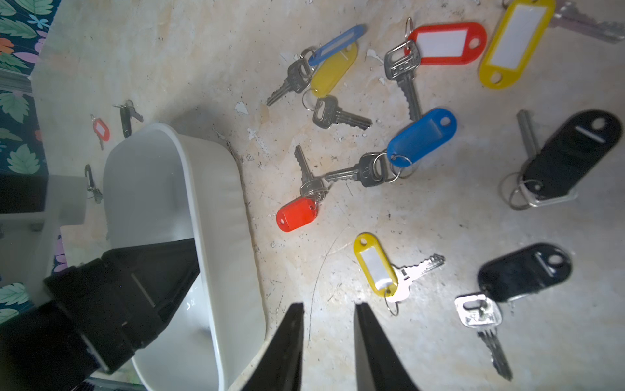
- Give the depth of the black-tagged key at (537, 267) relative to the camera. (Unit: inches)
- 5.1 inches
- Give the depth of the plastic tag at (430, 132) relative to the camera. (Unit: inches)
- 5.8 inches
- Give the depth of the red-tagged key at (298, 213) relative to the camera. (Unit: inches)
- 7.9 inches
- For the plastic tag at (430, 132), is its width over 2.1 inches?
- nope
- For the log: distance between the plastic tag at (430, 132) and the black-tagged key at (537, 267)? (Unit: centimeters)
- 9.8 centimeters
